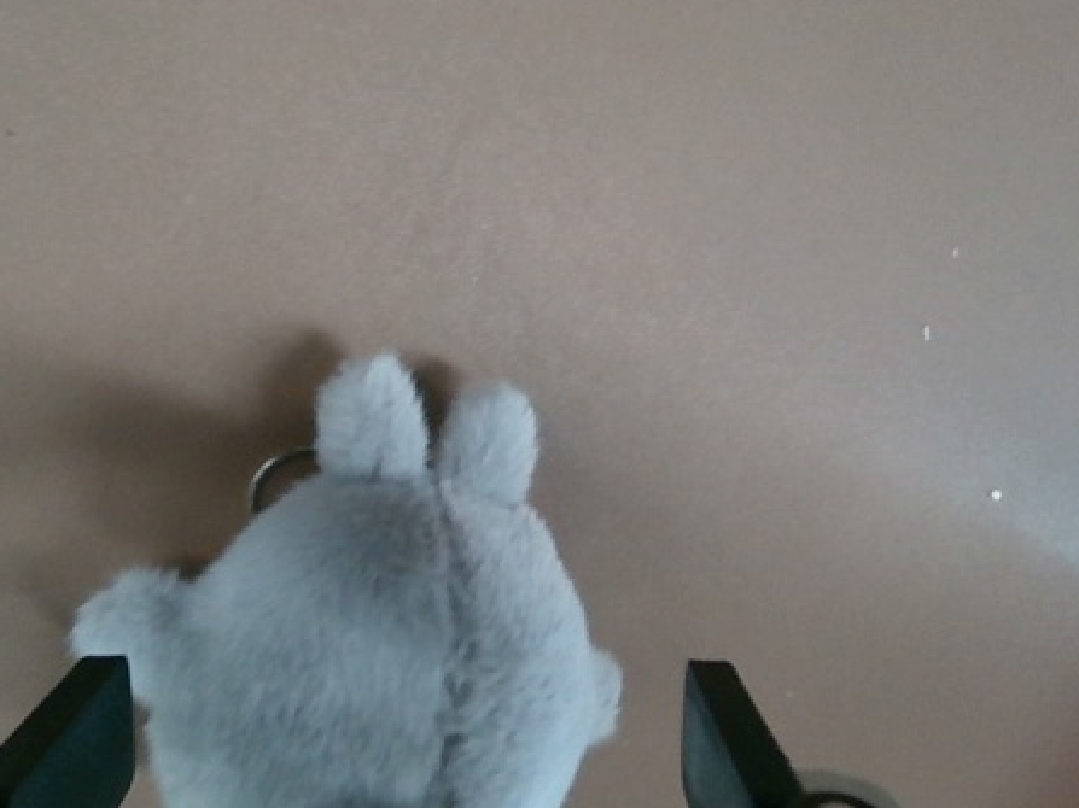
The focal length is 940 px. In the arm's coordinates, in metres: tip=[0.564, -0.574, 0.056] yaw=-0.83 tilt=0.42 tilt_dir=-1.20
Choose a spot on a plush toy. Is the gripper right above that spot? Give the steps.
Plush toy: at (380, 693)
Spot straight below the gripper: (407, 713)
Offset right in the picture ≈ -0.005 m
Offset up in the picture ≈ 0.006 m
Picture right, in the arm's axes = (cos(yaw), sin(yaw)) = (cos(-0.83), sin(-0.83)) = (0.675, -0.738)
Picture up, in the arm's axes = (-sin(yaw), cos(yaw)) = (0.738, 0.675)
Move = offset right * picture right + offset up * picture up = -0.005 * (0.675, -0.738) + 0.006 * (0.738, 0.675) = (0.001, 0.008) m
New position = tip + move = (0.564, -0.574) + (0.001, 0.008) = (0.565, -0.566) m
Distance to move = sqrt(0.001^2 + 0.008^2) = 0.008 m
Lined up (within 0.02 m)? 0.008 < 0.02, so yes
